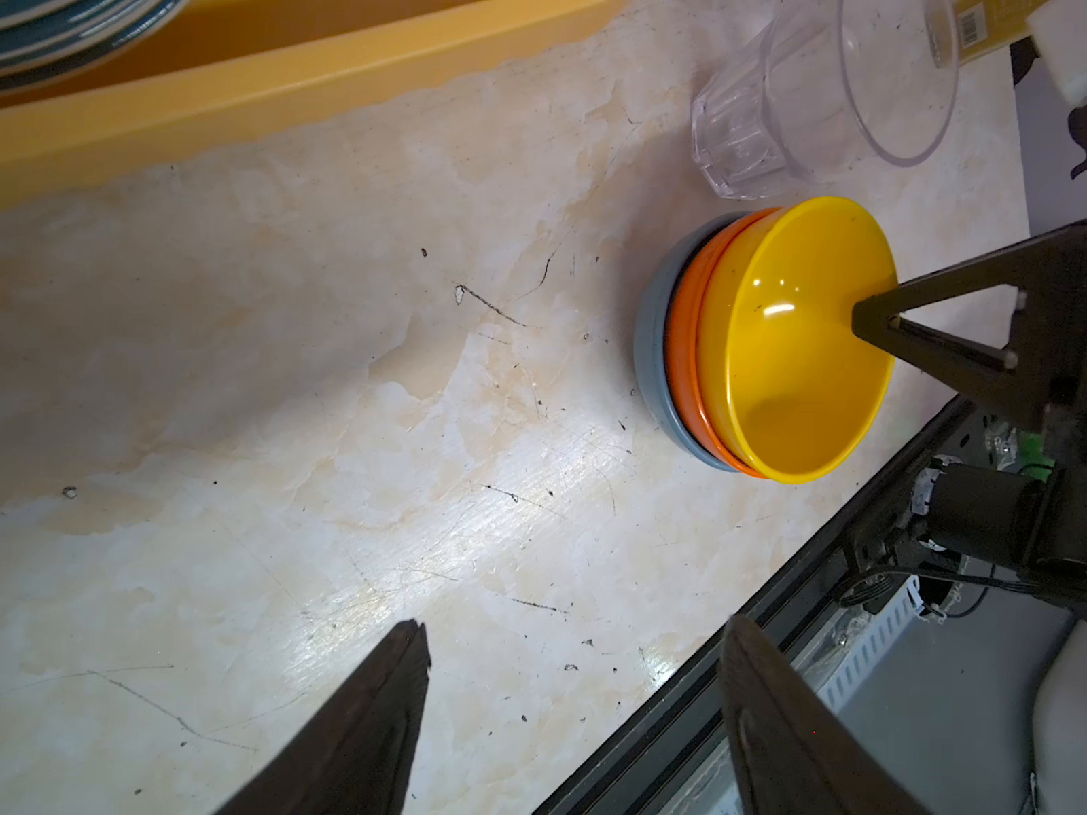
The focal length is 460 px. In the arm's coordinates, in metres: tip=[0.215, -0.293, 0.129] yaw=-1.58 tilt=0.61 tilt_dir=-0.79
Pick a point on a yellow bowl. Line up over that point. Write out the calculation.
Yellow bowl: at (799, 338)
Spot straight below the gripper: (444, 499)
Offset right in the image ≈ 0.174 m
Offset up in the image ≈ 0.068 m
Image right, in the arm's axes = (cos(yaw), sin(yaw)) = (cos(-1.58), sin(-1.58)) = (-0.009, -1.000)
Image up, in the arm's axes = (-sin(yaw), cos(yaw)) = (1.000, -0.009)
Move = offset right × image right + offset up × image up = 0.174 × (-0.009, -1.000) + 0.068 × (1.000, -0.009) = (0.066, -0.175) m
Target = tip + move = (0.215, -0.293) + (0.066, -0.175) = (0.281, -0.468) m
Distance to move = √(0.066² + (-0.175)²) = 0.187 m
Lined up to begin with (within 0.02 m)? 0.187 ≥ 0.02, so no
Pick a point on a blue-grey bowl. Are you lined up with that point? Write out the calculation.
Blue-grey bowl: at (650, 338)
Spot straight below the gripper: (444, 499)
Offset right in the image ≈ 0.083 m
Offset up in the image ≈ 0.066 m
Image right, in the arm's axes = (cos(yaw), sin(yaw)) = (cos(-1.58), sin(-1.58)) = (-0.009, -1.000)
Image up, in the arm's axes = (-sin(yaw), cos(yaw)) = (1.000, -0.009)
Move = offset right × image right + offset up × image up = 0.083 × (-0.009, -1.000) + 0.066 × (1.000, -0.009) = (0.065, -0.084) m
Target = tip + move = (0.215, -0.293) + (0.065, -0.084) = (0.280, -0.377) m
Distance to move = √(0.065² + (-0.084)²) = 0.106 m
Lined up (within 0.02 m)? 0.106 ≥ 0.02, so no
